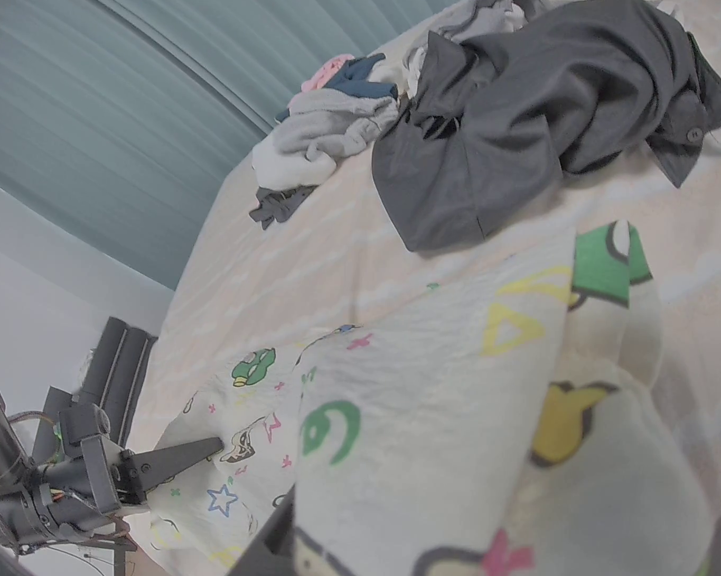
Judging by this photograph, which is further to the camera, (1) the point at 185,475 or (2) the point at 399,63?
(2) the point at 399,63

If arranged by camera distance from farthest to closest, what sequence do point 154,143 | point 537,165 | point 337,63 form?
point 154,143
point 337,63
point 537,165

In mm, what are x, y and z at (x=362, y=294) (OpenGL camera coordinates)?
(2, -6, -249)

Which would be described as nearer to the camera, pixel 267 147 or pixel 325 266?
pixel 325 266

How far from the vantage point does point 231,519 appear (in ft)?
0.46

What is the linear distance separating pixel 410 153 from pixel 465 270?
180 mm

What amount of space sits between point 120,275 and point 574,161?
2.56m

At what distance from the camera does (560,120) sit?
0.12m

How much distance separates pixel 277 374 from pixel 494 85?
0.31 meters

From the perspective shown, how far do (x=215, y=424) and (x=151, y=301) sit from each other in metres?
2.33

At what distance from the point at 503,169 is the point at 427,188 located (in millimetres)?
97

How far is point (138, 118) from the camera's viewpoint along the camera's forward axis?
3.541ft

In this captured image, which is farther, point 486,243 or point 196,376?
point 196,376

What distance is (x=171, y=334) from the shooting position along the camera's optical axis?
0.60 m

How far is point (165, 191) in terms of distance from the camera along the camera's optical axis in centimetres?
146.2

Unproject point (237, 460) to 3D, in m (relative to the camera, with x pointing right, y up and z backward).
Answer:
(-0.098, -0.138, -0.182)

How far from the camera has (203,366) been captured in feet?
1.25

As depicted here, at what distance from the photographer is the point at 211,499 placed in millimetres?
143

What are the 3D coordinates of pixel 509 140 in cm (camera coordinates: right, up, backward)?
(9.2, 9.1, -14.7)

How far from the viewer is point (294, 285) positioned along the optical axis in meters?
0.33

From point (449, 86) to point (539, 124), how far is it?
18.6cm

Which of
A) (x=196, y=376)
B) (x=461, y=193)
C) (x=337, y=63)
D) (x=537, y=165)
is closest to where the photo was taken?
(x=537, y=165)

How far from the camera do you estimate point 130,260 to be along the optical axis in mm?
1738
